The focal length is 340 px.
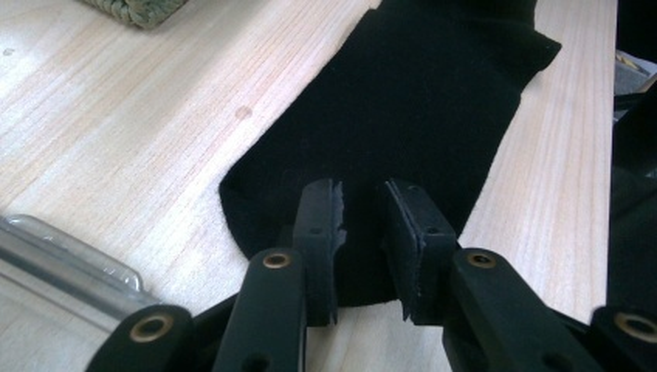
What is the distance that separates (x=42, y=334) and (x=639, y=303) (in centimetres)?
25.6

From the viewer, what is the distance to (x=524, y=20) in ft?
0.562

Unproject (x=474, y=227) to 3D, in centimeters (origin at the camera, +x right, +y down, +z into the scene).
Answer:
(5.2, 1.5, 12.0)

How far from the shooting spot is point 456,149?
0.120 meters

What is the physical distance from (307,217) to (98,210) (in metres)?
0.070

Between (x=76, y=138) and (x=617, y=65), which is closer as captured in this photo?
(x=76, y=138)

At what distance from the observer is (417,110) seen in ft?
0.411

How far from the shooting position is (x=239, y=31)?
0.144m

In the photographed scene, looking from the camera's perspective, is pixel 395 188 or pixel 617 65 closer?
pixel 395 188

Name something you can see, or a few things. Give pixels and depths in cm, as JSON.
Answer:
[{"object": "sock", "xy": [419, 99], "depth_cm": 12.8}]

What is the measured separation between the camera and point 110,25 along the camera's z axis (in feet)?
0.434

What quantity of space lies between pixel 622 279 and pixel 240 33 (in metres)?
0.233

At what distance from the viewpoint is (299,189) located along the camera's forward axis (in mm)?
98

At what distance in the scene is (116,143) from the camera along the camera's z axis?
4.43 inches

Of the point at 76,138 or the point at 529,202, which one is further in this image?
the point at 529,202

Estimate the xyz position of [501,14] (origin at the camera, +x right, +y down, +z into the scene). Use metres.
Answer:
(0.088, -0.088, 0.170)

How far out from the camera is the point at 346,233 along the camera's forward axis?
0.093 meters

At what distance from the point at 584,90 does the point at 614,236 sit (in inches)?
3.51
